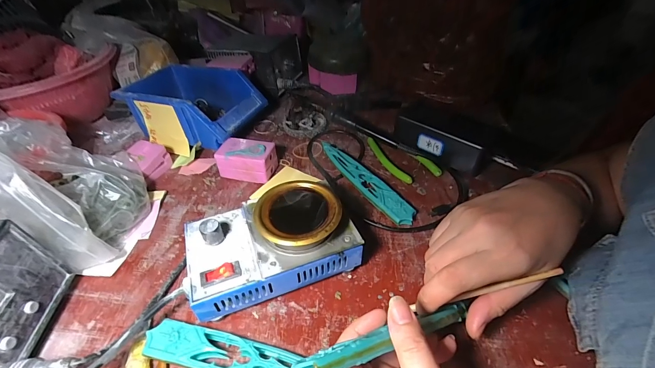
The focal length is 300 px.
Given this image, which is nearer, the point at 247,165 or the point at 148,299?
the point at 148,299

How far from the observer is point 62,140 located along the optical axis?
354 millimetres

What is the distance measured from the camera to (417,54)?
1.691 feet

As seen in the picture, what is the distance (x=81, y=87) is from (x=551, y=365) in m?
0.651

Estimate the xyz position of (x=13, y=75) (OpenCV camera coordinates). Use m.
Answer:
(-0.435, -0.150, 0.422)

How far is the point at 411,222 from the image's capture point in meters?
0.341

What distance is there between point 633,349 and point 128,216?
438mm

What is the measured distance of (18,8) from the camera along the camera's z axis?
438 mm

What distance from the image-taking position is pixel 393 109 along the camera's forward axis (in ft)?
1.796

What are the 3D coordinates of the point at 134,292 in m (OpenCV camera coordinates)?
(-0.183, 0.103, 0.289)

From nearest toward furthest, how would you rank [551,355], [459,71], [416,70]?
[551,355] → [459,71] → [416,70]

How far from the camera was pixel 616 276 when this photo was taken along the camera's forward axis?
8.04 inches

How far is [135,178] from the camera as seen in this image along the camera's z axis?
359mm

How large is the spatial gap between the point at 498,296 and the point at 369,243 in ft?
0.431

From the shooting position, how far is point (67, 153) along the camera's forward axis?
0.340 meters

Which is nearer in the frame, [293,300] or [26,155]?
[293,300]

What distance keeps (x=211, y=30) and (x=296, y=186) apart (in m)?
0.577

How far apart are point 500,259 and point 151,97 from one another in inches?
17.32

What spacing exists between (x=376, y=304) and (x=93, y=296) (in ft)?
0.865

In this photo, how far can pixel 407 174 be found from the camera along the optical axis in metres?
0.402

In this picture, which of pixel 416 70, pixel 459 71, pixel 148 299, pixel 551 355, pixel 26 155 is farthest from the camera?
pixel 416 70

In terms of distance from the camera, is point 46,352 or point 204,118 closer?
point 46,352

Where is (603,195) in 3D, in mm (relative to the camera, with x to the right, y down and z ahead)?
(276, 11, 304)
